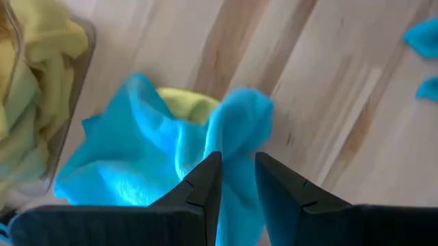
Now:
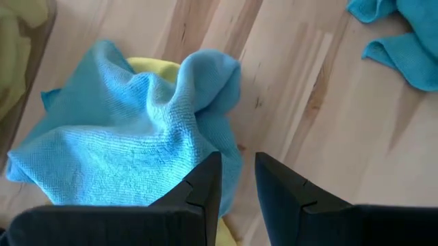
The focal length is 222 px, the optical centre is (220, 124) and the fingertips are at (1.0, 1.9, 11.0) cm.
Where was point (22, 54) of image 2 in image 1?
[65, 86]
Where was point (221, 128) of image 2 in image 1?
[248, 174]
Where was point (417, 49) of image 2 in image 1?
out of view
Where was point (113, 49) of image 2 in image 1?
[147, 86]
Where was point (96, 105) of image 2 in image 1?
[130, 137]
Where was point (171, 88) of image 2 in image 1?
[201, 138]
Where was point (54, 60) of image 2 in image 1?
[93, 87]
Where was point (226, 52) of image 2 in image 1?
[259, 86]
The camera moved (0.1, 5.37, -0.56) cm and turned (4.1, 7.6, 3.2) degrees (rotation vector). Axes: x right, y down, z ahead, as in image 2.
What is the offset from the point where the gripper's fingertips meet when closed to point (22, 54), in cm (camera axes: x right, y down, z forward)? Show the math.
Match in image 1: (65, 86)
Lens distortion: small
Without the rotation = (65, 86) rotated by (-4.1, -7.6, -3.2) degrees = (16, 109)
Parallax in y = 109 − 54 = 55 px
Pixels from centre = 109 − 124 = -15 px
Depth = (focal length × move down − pixels from centre × move ahead) / parallax = (222 × 5.37 − (-15) × (-0.56)) / 55 = (1192.14 − 8.4) / 55 = 1183.74 / 55 = 21.5 cm
Right of the camera ≈ -19.4 cm
Down from the camera ≈ -6.9 cm
Offset = (right, down, depth) − fingertips = (-19.4, -6.9, 21.5) − (1.0, 1.9, 11.0) = (-20.4, -8.8, 10.5) cm
Between the fingers? no
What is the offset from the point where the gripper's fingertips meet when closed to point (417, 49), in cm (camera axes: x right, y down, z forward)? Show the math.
Match in image 1: out of view, so can't triangulate
Estimated depth ≈ 23.9 cm
Right of the camera ≈ 21.4 cm
Down from the camera ≈ -8.2 cm
Offset = (right, down, depth) − fingertips = (21.4, -8.2, 23.9) − (1.0, 1.9, 11.0) = (20.4, -10.1, 12.9) cm
Between the fingers? no
